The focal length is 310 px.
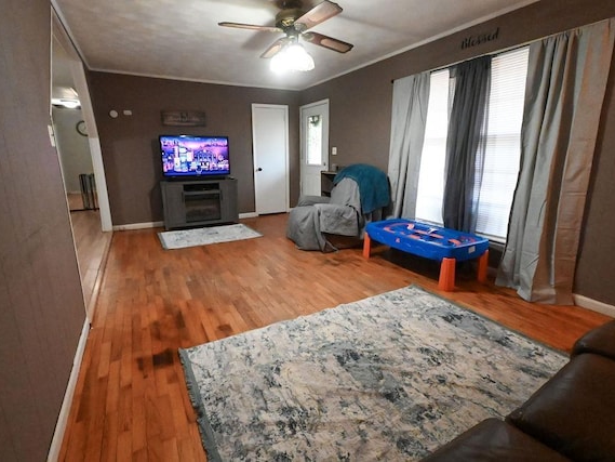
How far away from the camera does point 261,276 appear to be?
320 centimetres

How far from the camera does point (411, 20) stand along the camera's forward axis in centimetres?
299

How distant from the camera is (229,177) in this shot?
5.52 meters

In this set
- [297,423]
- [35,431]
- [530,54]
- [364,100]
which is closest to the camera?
[35,431]

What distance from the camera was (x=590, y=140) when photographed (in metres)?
2.38

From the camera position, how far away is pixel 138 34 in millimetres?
3141

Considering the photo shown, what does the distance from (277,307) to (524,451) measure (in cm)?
192

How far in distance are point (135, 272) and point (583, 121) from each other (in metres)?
4.25

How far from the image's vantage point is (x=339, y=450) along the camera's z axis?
52.1 inches

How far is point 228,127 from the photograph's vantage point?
5593 mm

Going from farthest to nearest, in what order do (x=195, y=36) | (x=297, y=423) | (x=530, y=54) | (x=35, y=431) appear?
1. (x=195, y=36)
2. (x=530, y=54)
3. (x=297, y=423)
4. (x=35, y=431)

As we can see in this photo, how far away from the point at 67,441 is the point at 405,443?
1500mm

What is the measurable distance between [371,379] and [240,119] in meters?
5.13

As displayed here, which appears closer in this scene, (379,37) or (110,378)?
(110,378)

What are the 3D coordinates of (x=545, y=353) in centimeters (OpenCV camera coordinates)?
(148, 76, 197)

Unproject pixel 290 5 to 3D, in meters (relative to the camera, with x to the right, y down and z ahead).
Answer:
(-0.15, -1.86, 2.54)

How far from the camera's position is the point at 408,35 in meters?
3.38

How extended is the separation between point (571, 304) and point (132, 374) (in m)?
3.33

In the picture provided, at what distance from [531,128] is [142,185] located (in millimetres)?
5256

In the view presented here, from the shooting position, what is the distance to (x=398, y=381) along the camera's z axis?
67.9 inches

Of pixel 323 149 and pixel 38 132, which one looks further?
pixel 323 149

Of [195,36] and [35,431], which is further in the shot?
[195,36]

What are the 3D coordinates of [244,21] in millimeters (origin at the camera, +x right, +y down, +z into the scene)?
(-599, -1984, 2898)
